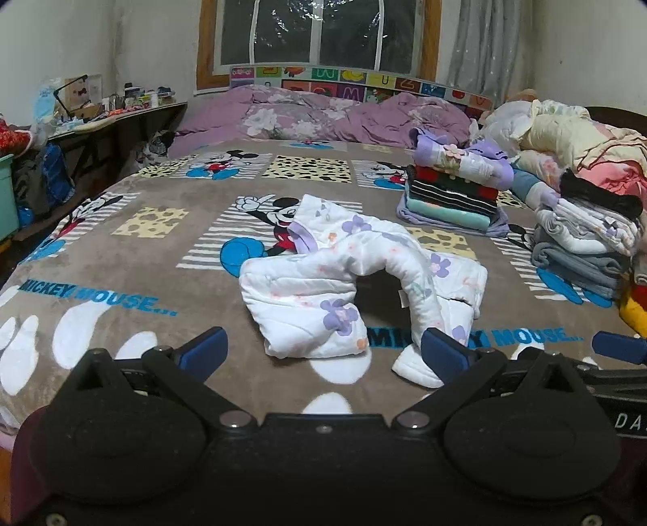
Q1. Estimate how far from the lens the spot at (155, 172) is. [cm] A rough figure will do. Reply in plain English.
A1. 90cm, roughly.

Q2. Is the separation between the brown cartoon-print blanket at (142, 259) and the camera under 20cm? True or false?
A2. False

